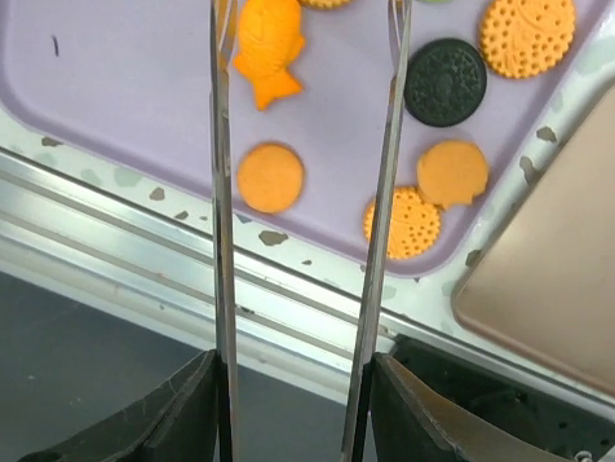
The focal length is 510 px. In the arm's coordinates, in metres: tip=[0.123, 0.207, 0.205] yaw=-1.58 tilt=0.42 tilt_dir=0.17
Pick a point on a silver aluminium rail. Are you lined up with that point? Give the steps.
Silver aluminium rail: at (43, 212)
Going straight down, the gripper lands at: (322, 193)
Gap right in the picture: about -0.191 m
Gap up in the picture: about -0.016 m
Picture right, in the arm's axes = (cos(yaw), sin(yaw)) = (cos(-1.58), sin(-1.58)) = (-0.009, -1.000)
Picture up, in the arm's axes = (-sin(yaw), cos(yaw)) = (1.000, -0.009)
Move = gap right * picture right + gap up * picture up = -0.191 * (-0.009, -1.000) + (-0.016) * (1.000, -0.009) = (-0.014, 0.191) m
New position = tip + move = (0.123, 0.207) + (-0.014, 0.191) = (0.109, 0.398) m
Distance to move = sqrt((-0.014)^2 + 0.191^2) = 0.192 m
Lined up (within 0.02 m)? 0.192 >= 0.02, so no
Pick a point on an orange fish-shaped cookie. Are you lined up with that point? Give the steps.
Orange fish-shaped cookie: at (268, 44)
Going straight down, the gripper lands at: (322, 193)
Gap right in the picture: about -0.030 m
Gap up in the picture: about 0.086 m
Picture right, in the arm's axes = (cos(yaw), sin(yaw)) = (cos(-1.58), sin(-1.58)) = (-0.009, -1.000)
Picture up, in the arm's axes = (-sin(yaw), cos(yaw)) = (1.000, -0.009)
Move = gap right * picture right + gap up * picture up = -0.030 * (-0.009, -1.000) + 0.086 * (1.000, -0.009) = (0.086, 0.029) m
New position = tip + move = (0.123, 0.207) + (0.086, 0.029) = (0.209, 0.236) m
Distance to move = sqrt(0.086^2 + 0.029^2) = 0.091 m
Lined up (within 0.02 m)? 0.091 >= 0.02, so no
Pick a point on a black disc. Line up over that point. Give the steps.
Black disc: at (445, 79)
Going straight down, the gripper lands at: (322, 193)
Gap right in the picture: about 0.066 m
Gap up in the picture: about 0.069 m
Picture right, in the arm's axes = (cos(yaw), sin(yaw)) = (cos(-1.58), sin(-1.58)) = (-0.009, -1.000)
Picture up, in the arm's axes = (-sin(yaw), cos(yaw)) = (1.000, -0.009)
Move = gap right * picture right + gap up * picture up = 0.066 * (-0.009, -1.000) + 0.069 * (1.000, -0.009) = (0.068, -0.067) m
New position = tip + move = (0.123, 0.207) + (0.068, -0.067) = (0.191, 0.140) m
Distance to move = sqrt(0.068^2 + (-0.067)^2) = 0.095 m
Lined up to begin with (within 0.02 m)? 0.095 >= 0.02, so no
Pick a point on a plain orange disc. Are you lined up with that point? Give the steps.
Plain orange disc: at (268, 177)
Going straight down, the gripper lands at: (322, 193)
Gap right in the picture: about -0.033 m
Gap up in the picture: about 0.012 m
Picture right, in the arm's axes = (cos(yaw), sin(yaw)) = (cos(-1.58), sin(-1.58)) = (-0.009, -1.000)
Picture up, in the arm's axes = (-sin(yaw), cos(yaw)) = (1.000, -0.009)
Move = gap right * picture right + gap up * picture up = -0.033 * (-0.009, -1.000) + 0.012 * (1.000, -0.009) = (0.012, 0.033) m
New position = tip + move = (0.123, 0.207) + (0.012, 0.033) = (0.135, 0.240) m
Distance to move = sqrt(0.012^2 + 0.033^2) = 0.035 m
Lined up (within 0.02 m)? 0.035 >= 0.02, so no
